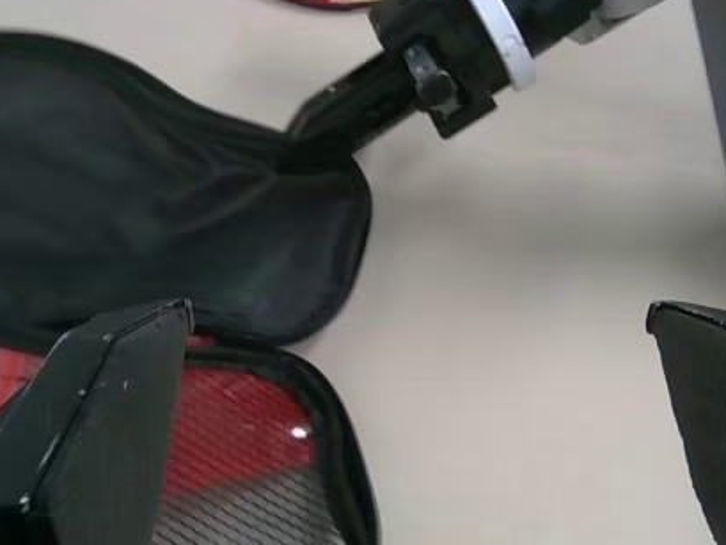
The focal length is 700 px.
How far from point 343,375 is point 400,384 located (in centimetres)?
2.2

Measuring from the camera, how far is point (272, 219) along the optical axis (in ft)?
1.032

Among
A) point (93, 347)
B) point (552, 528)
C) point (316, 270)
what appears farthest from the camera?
point (316, 270)

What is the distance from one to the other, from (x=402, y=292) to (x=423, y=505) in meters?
0.096

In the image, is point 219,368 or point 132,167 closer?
point 219,368

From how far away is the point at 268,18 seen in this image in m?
0.472

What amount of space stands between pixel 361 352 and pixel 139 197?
126 millimetres

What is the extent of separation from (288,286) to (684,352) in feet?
0.676

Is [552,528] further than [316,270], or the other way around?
[316,270]

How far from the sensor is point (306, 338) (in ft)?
0.905

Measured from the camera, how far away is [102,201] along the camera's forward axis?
31.2cm

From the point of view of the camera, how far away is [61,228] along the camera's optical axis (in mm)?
299

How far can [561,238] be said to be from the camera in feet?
1.081

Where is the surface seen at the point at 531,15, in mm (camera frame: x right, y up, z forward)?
(67, 102, 273)

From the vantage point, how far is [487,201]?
1.127ft

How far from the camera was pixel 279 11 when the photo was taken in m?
0.479

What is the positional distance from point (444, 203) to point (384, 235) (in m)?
0.038

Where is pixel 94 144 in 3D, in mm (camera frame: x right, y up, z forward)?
(-128, 61, 332)

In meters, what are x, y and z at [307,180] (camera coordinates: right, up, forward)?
(-0.026, 0.044, 0.333)

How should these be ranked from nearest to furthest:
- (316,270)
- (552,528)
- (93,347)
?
(93,347) < (552,528) < (316,270)

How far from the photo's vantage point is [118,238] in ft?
0.984

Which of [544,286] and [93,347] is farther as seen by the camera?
[544,286]

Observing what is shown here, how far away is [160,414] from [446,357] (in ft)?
0.652
